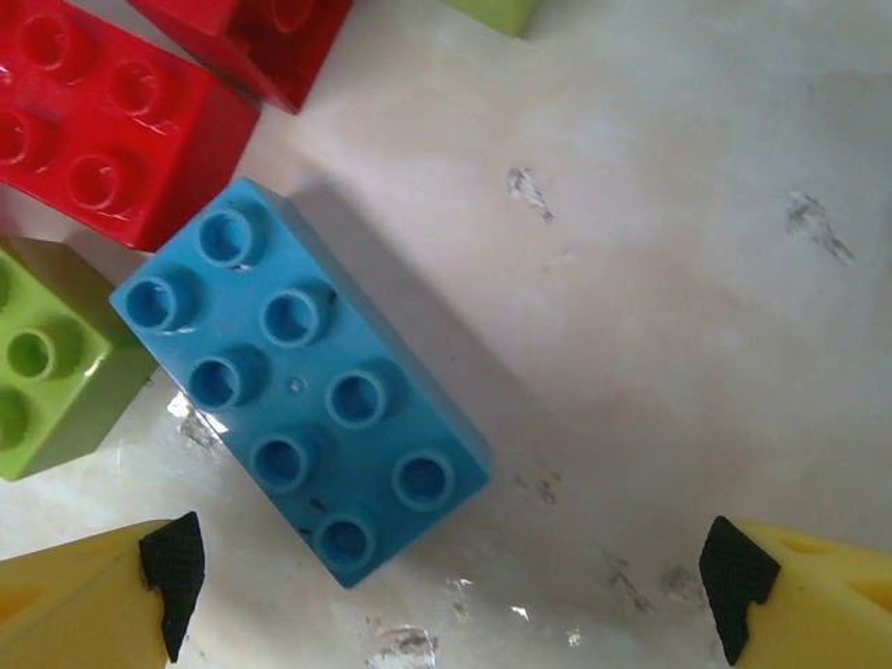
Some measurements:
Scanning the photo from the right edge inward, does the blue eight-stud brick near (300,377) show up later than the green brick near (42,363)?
no
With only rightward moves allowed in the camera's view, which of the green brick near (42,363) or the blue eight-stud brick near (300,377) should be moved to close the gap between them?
the green brick
